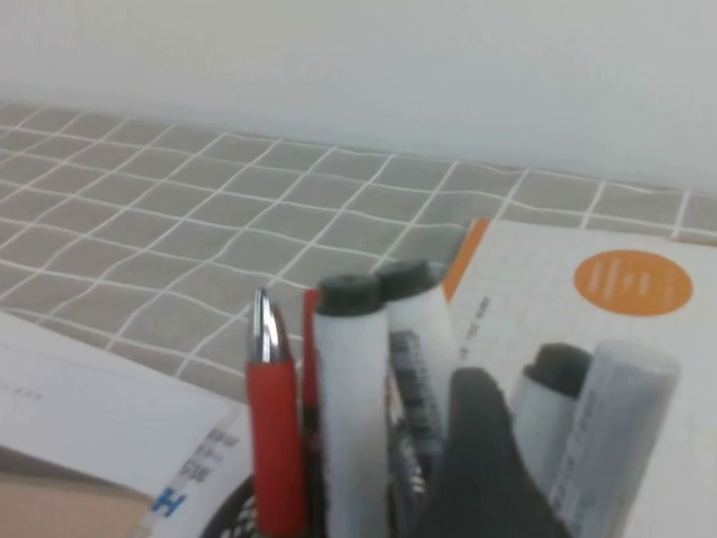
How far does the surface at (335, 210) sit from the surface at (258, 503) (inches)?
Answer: Around 12.3in.
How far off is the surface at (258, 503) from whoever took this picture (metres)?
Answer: 0.162m.
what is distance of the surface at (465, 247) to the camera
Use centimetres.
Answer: It's 39.7cm away.
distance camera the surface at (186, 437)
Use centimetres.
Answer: It's 27.4cm away.
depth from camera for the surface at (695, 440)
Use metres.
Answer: I'd estimate 0.280m.
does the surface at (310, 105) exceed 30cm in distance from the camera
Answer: Yes.
